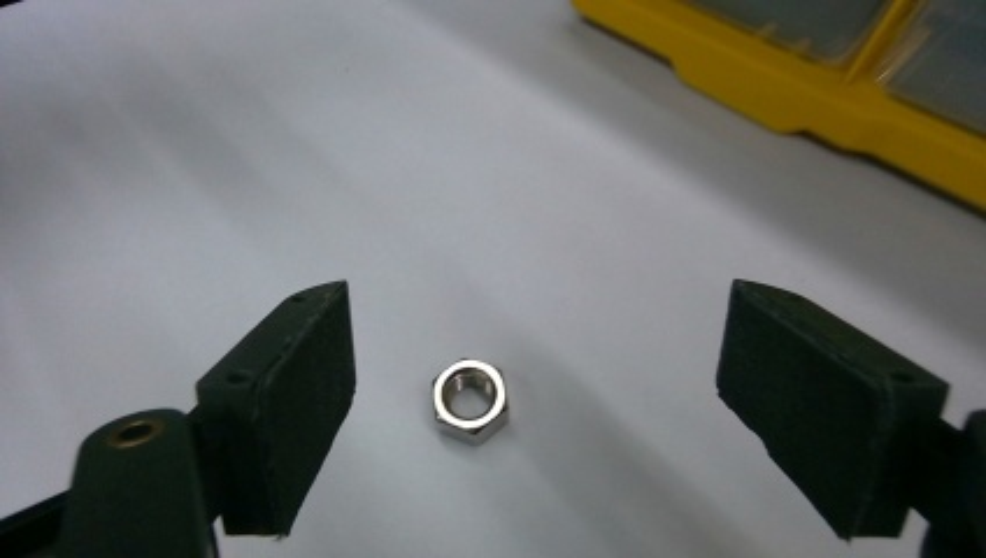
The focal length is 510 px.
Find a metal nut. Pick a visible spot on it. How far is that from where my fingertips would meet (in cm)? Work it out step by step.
Where the fingertips would meet: at (532, 308), depth ≈ 11.2 cm
Metal nut: at (470, 375), depth ≈ 14.7 cm
Forward = object depth - fingertip depth = 14.7 - 11.2 = 3.5 cm
Right of the fingertips ≈ -1.5 cm
Down from the fingertips ≈ 2.2 cm
Total distance = √(forward² + right² + down²) = √(3.5² + (-1.5)² + 2.2²) = 4.4 cm
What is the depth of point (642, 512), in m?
0.131
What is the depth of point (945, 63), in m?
0.165
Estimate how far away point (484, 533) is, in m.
0.130
